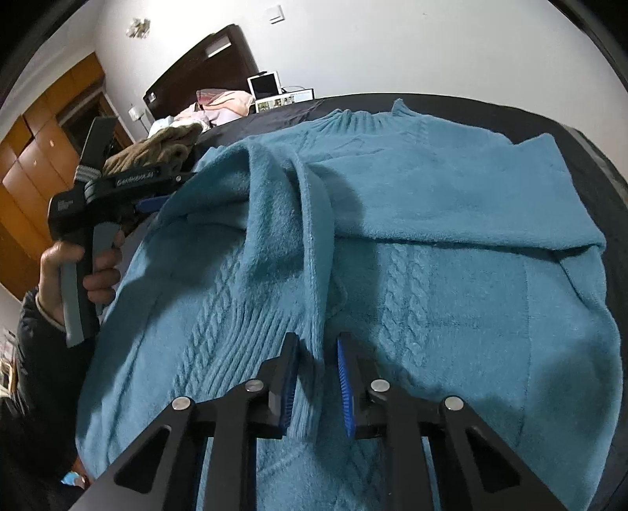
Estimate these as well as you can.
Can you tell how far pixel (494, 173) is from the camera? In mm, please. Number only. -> 168
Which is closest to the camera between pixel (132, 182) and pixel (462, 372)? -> pixel (462, 372)
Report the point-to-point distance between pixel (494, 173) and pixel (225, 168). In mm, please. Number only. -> 246
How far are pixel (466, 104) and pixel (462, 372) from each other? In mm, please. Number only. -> 448
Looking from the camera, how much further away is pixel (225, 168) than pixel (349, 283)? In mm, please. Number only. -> 31
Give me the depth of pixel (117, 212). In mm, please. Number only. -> 152
